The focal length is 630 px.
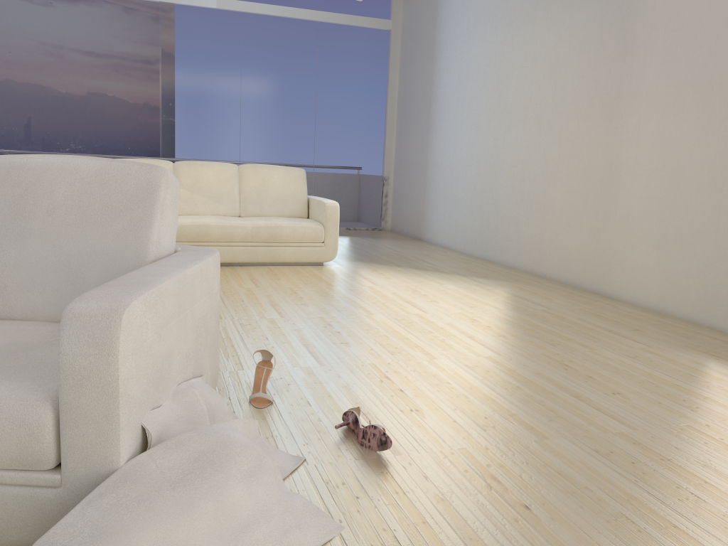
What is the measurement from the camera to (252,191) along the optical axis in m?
5.81

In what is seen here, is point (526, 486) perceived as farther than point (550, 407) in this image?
No

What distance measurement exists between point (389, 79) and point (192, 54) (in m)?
2.62

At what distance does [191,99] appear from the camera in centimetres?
794

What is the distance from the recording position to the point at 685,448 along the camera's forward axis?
2078 millimetres

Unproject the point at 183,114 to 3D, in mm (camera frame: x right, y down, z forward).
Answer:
(-2279, -2001, 7941)

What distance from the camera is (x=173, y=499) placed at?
1250 millimetres

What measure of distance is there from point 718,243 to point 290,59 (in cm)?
601

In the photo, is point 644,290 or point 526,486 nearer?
point 526,486

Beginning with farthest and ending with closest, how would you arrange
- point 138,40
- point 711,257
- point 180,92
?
point 138,40 → point 180,92 → point 711,257

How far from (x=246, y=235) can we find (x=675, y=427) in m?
3.78

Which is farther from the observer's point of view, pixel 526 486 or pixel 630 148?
pixel 630 148

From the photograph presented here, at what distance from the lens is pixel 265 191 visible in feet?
19.2

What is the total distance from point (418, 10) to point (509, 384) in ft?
21.7

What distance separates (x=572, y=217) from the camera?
511 cm

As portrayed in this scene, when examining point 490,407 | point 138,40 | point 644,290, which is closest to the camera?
point 490,407

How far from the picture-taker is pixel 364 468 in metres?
1.84

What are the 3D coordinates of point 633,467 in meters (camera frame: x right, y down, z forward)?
(0.82, 0.59, 1.93)

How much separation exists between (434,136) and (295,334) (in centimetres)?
493

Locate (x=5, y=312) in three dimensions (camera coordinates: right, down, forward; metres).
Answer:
(-1.03, 0.11, 1.80)

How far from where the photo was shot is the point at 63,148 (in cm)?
1251

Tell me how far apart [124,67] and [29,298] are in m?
13.1

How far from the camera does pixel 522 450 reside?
2.01 meters
